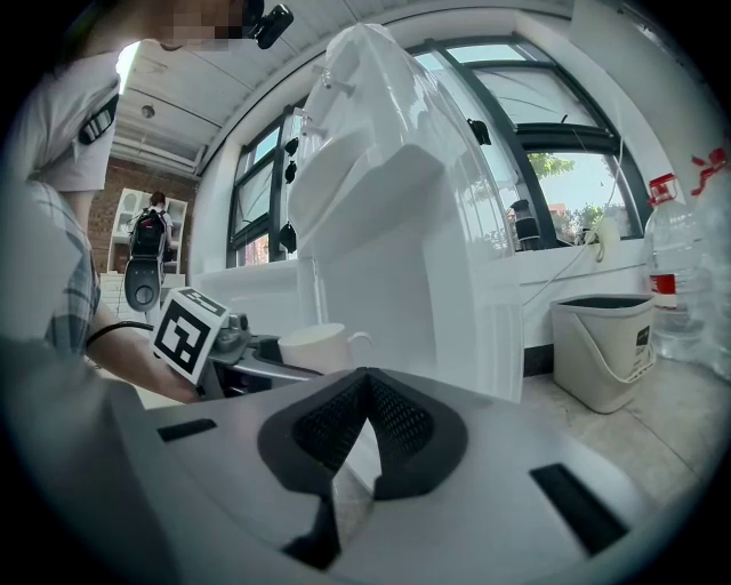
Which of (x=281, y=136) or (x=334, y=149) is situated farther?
(x=281, y=136)

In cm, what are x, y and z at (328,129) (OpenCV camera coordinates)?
(-8.1, -33.0, 27.9)

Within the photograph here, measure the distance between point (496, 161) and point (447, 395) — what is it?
3.759 ft

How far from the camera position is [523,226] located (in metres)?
0.544

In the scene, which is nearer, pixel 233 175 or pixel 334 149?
pixel 334 149

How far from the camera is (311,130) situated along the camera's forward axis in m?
0.276

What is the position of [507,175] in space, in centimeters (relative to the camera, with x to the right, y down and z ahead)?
(73.0, -58.8, 65.2)

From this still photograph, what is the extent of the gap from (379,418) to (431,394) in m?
0.040

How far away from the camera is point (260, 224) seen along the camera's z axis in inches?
56.46

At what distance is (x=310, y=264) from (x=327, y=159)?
0.726 feet

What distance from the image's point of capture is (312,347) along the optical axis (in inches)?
5.87

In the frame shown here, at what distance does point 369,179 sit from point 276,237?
1467mm

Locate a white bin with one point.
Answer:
(605, 344)

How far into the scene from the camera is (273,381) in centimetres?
12.5

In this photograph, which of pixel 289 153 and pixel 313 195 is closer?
pixel 313 195

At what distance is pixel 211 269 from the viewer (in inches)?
62.53

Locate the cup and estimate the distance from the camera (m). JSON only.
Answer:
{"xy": [321, 346], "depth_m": 0.151}

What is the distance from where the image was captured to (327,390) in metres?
0.081

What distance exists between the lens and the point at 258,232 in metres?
1.492
